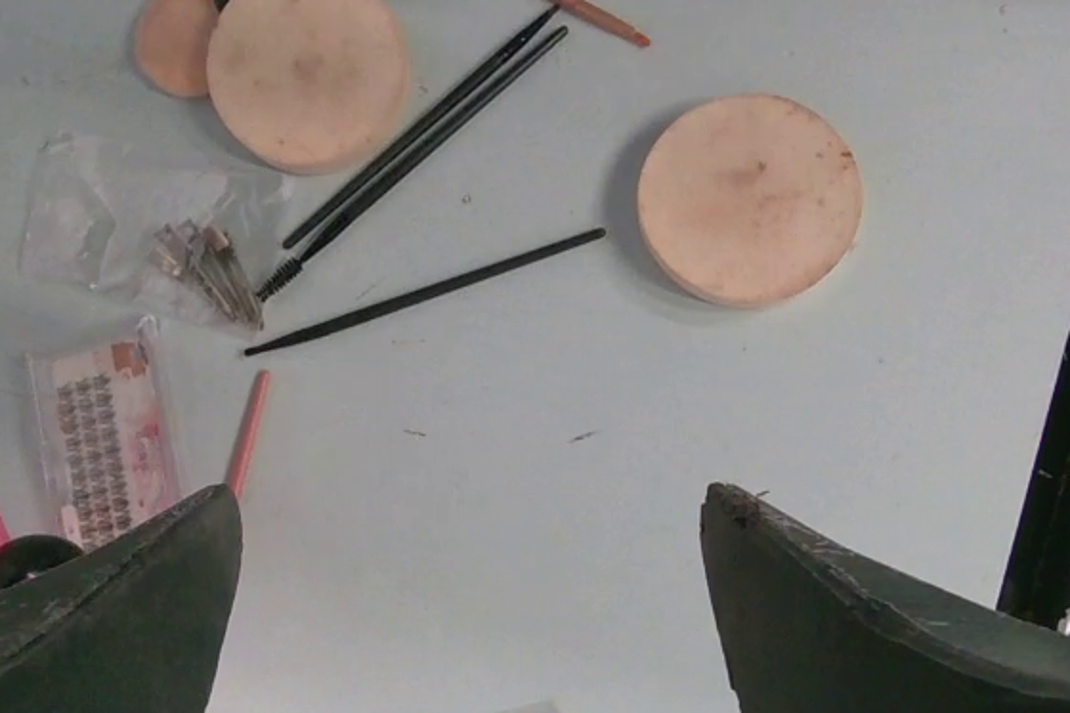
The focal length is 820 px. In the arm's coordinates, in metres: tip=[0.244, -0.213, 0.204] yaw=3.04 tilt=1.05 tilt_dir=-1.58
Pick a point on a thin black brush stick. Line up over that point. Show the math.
Thin black brush stick: pixel (543, 253)
Spot straight below the gripper: (550, 520)
Offset right in the picture ≈ -0.001 m
Offset up in the picture ≈ 0.114 m
Picture right, in the arm's axes = (cos(yaw), sin(yaw)) = (cos(3.04), sin(3.04)) = (-0.995, 0.101)
Picture up, in the arm's axes = (-sin(yaw), cos(yaw)) = (-0.101, -0.995)
Move = offset right × picture right + offset up × picture up = -0.001 × (-0.995, 0.101) + 0.114 × (-0.101, -0.995) = (-0.011, -0.114) m
Target = tip + move = (0.244, -0.213) + (-0.011, -0.114) = (0.233, -0.327) m
Length of the move = √((-0.011)² + (-0.114)²) = 0.115 m
Lined up to begin with (within 0.02 m)? 0.115 ≥ 0.02, so no
